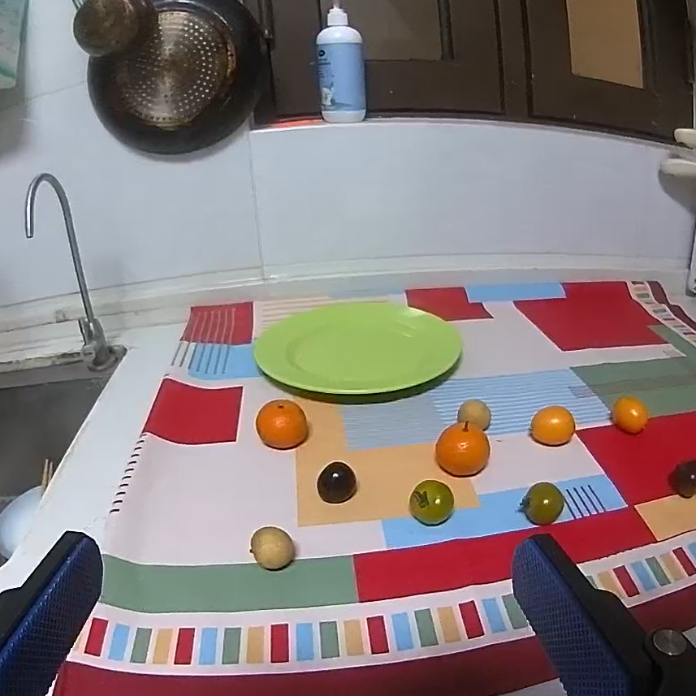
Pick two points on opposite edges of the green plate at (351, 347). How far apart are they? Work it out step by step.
Actual size: about 21.7 cm
Edges: (253, 348), (461, 348)
Size in the image = 461 - 253 = 208 px
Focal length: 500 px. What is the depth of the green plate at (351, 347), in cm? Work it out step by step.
Distance from the camera = focal length * actual size / size in the image = 500 * 21.7 / 208 = 52.2 cm
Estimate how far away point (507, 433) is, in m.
0.391
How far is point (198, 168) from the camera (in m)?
0.581
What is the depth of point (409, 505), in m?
0.332
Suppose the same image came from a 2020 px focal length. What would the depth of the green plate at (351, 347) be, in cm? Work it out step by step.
Distance from the camera = focal length * actual size / size in the image = 2020 * 21.7 / 208 = 210.7 cm
